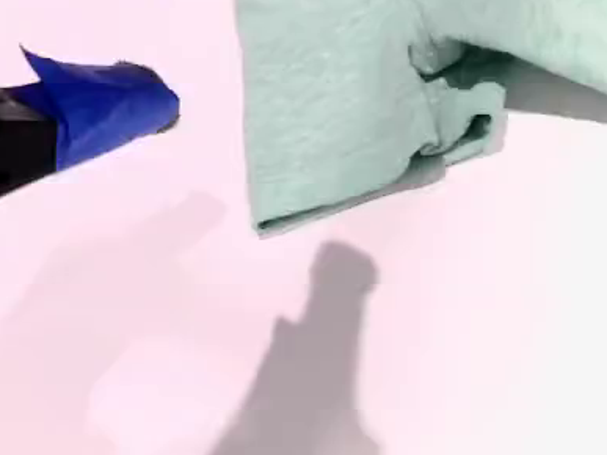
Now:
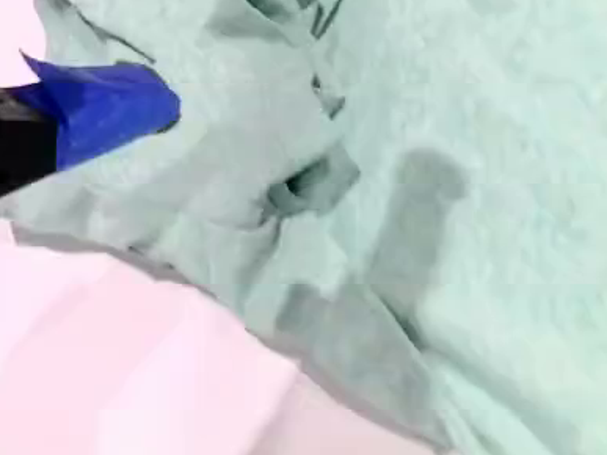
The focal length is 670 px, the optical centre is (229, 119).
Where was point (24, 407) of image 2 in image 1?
[136, 224]
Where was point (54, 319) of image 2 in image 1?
[190, 148]
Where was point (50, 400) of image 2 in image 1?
[167, 222]
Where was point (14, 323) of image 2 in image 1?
[146, 149]
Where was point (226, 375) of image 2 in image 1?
[380, 220]
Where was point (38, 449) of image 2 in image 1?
[141, 265]
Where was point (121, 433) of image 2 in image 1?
[238, 261]
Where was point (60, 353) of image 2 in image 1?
[188, 180]
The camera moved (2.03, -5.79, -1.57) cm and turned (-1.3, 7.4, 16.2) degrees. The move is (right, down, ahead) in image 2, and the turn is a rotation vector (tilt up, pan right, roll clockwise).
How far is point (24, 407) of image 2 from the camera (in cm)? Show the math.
Match in image 1: (136, 224)
Lens distortion: too large to triangulate
Depth ~ 21.2 cm
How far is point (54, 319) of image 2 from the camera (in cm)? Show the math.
Match in image 1: (190, 148)
Lens distortion: too large to triangulate
Depth ~ 21.5 cm
